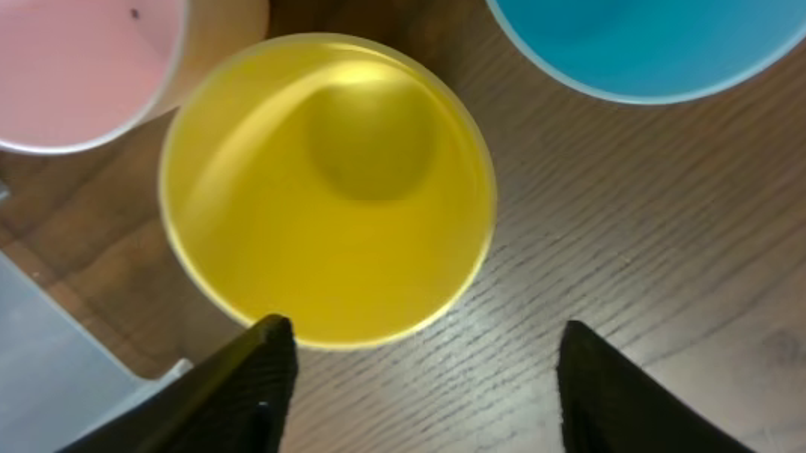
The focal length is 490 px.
planar TCP move to the pink cup at <104, 0>: left by 112 millimeters, up by 58 millimeters
the pink cup at <104, 0> observed depth: 171 millimeters
